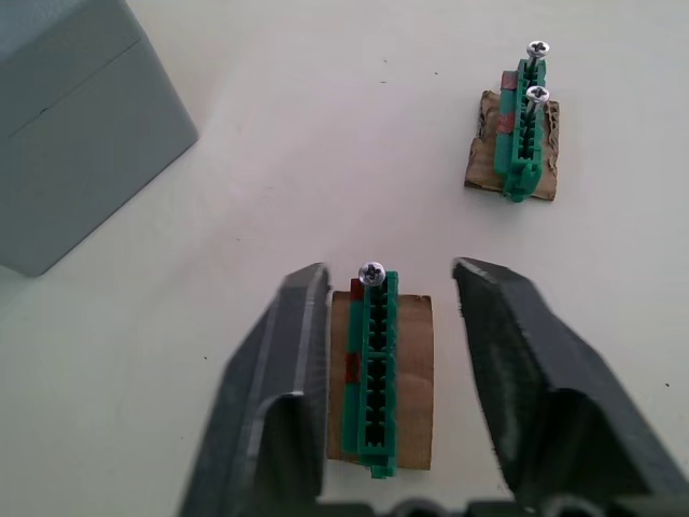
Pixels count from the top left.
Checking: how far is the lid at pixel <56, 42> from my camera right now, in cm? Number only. 9.7
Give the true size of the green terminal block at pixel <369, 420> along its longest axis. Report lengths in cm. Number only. 4.3
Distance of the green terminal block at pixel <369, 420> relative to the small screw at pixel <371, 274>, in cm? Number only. 3.4
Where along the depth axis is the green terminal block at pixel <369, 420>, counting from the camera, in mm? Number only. 97
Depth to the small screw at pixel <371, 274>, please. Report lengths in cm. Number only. 10.5
